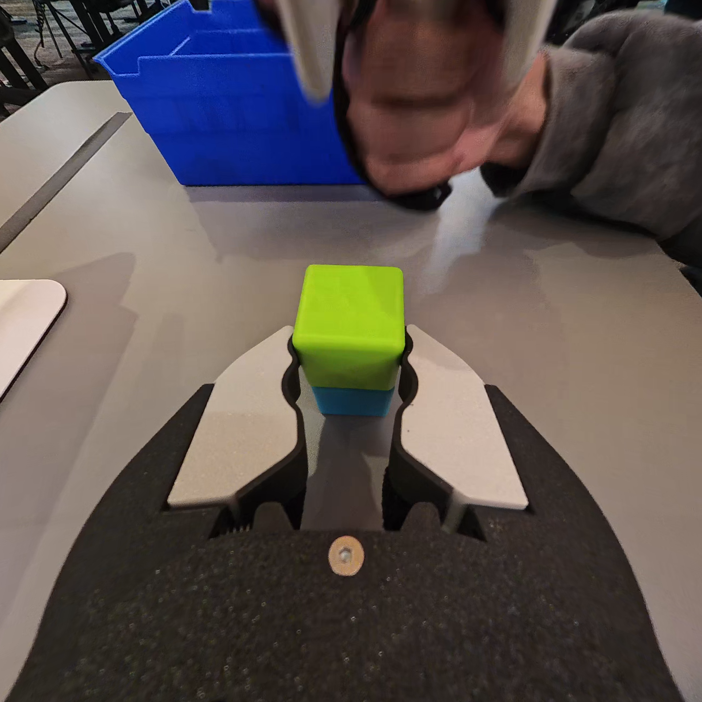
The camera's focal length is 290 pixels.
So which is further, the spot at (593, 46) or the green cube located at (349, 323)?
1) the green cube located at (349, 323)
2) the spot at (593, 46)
2
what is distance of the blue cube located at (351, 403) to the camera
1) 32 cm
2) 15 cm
2
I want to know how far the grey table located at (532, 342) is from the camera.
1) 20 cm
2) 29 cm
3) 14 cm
1
